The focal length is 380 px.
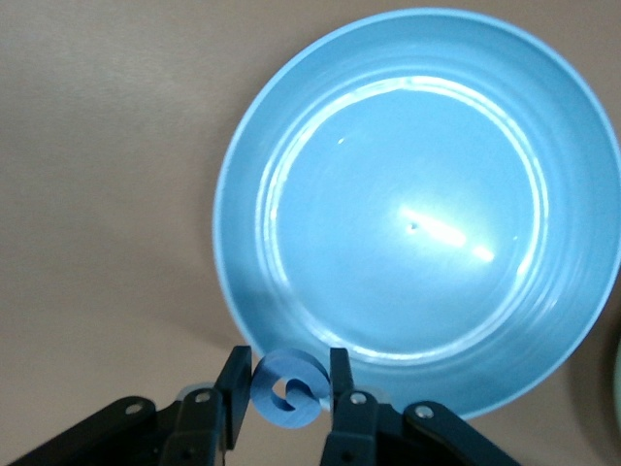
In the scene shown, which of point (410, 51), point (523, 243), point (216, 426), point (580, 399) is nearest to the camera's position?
point (216, 426)

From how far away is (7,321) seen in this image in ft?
0.647

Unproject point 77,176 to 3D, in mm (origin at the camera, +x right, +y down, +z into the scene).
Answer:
(-120, -31, 190)

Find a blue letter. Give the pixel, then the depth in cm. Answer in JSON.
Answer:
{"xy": [287, 387], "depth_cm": 14.6}

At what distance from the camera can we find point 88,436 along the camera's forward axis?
0.096m

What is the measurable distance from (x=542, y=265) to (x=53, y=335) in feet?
0.866

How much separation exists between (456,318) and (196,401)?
0.475ft

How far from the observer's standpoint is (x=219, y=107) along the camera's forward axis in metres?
0.189

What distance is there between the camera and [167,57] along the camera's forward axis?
7.29 inches

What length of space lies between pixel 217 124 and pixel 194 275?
0.260 feet

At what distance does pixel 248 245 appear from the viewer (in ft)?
0.616

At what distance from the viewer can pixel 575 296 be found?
189 millimetres

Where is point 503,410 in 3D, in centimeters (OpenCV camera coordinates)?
(11.2, 10.2, 22.0)

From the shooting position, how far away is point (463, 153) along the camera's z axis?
0.195 m

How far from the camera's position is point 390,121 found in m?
0.191

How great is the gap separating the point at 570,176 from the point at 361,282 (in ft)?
0.392

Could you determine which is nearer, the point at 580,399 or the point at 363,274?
the point at 363,274
